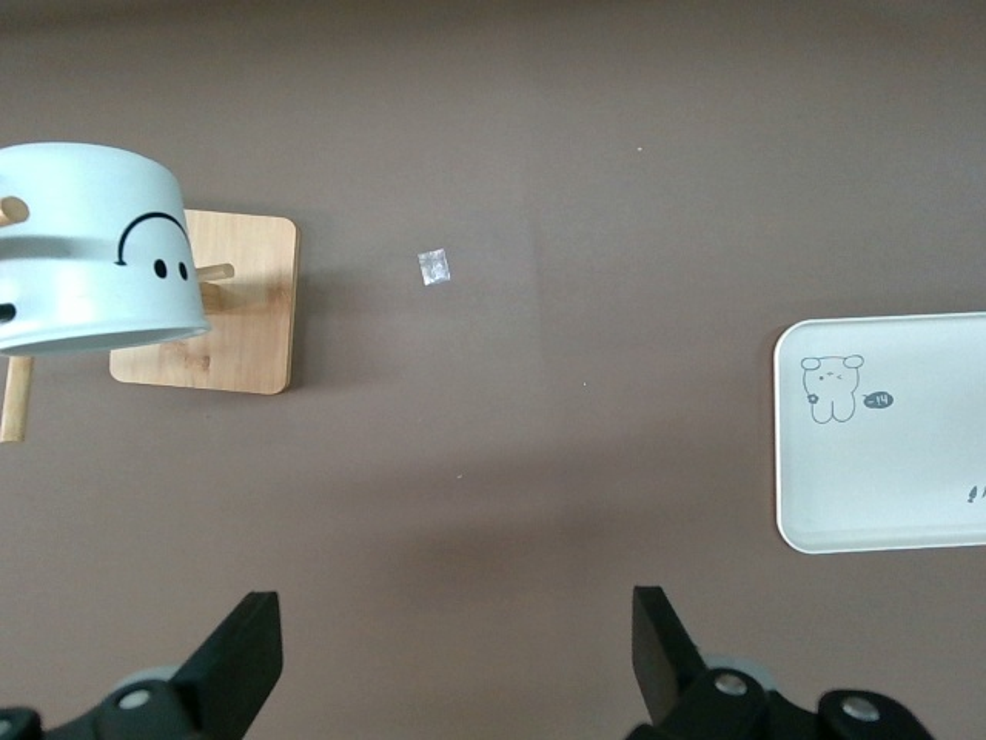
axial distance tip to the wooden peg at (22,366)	15.3 cm.
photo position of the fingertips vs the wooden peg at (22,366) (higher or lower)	Lower.
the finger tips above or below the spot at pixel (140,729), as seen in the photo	Above.
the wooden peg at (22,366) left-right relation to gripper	Left.
